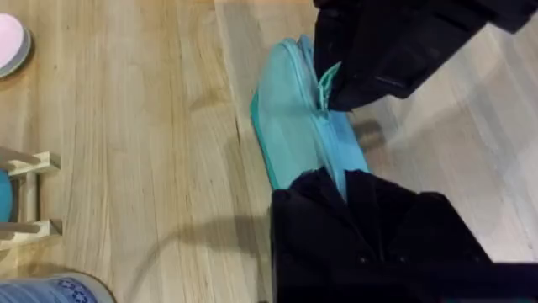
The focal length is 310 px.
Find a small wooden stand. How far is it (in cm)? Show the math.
Pixel: (23, 165)
Edges: (30, 155), (30, 241)
Apparent size = 241 - 155 = 86 px
Real size ≈ 8.1 cm
Distance from the camera = focal length * real size / apparent size = 310 * 8.1 / 86 = 29.2 cm
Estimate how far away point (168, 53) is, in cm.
34.4
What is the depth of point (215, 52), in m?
0.339
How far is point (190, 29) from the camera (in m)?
0.350
